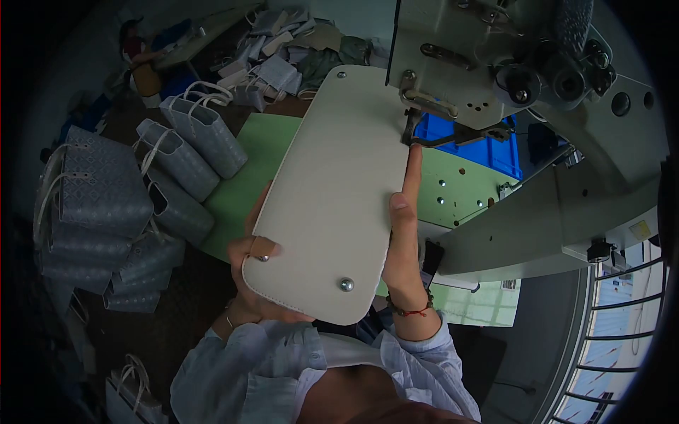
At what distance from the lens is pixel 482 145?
2.497ft

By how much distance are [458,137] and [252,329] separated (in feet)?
1.163

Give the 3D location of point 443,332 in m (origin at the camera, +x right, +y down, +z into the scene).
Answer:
(0.162, 0.200, 0.290)

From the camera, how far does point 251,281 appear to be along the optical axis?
178 millimetres

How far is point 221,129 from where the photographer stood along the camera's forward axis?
505 mm

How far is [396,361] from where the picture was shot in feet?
0.787

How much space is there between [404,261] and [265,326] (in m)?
0.249

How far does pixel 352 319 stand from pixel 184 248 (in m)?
0.687

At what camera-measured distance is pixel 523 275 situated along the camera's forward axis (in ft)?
1.866

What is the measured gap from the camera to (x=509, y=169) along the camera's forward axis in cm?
73.3

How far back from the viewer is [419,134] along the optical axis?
0.224 m

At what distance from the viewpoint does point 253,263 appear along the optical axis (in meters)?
0.182

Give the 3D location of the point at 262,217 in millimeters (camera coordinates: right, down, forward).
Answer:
(-77, 6, 196)

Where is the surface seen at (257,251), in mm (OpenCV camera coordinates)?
(-76, 35, 175)

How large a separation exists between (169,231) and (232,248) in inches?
22.18

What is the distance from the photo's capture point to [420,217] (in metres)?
0.669

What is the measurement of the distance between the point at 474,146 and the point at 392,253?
81.7cm
